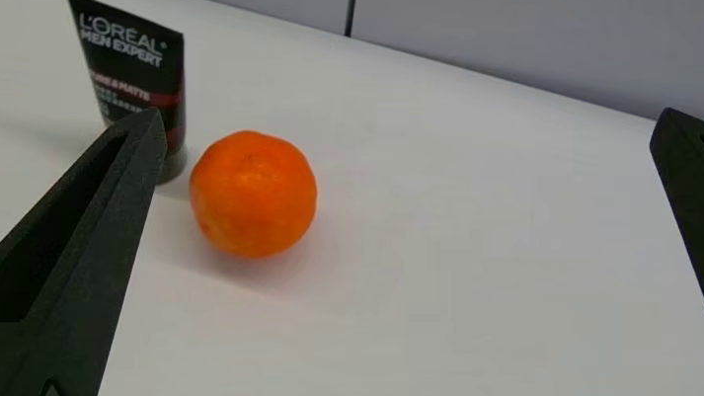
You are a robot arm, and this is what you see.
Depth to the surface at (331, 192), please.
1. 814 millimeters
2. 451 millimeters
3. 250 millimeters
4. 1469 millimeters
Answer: 2. 451 millimeters
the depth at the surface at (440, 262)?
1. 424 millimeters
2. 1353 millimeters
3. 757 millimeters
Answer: 1. 424 millimeters
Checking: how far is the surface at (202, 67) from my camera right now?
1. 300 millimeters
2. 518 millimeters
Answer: 2. 518 millimeters
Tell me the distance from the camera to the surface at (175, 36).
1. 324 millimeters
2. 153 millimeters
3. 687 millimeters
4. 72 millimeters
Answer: 1. 324 millimeters
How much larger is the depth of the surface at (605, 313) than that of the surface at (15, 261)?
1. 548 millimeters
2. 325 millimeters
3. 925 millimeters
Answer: 2. 325 millimeters
